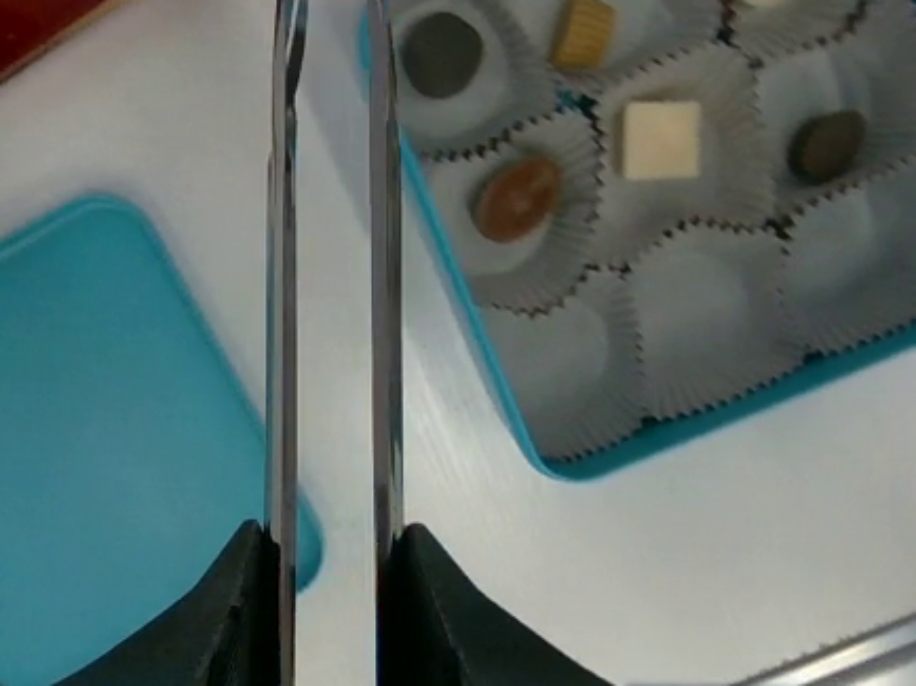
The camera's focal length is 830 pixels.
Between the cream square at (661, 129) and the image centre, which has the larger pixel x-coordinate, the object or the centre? the object
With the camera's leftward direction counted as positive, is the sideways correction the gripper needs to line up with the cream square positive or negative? negative
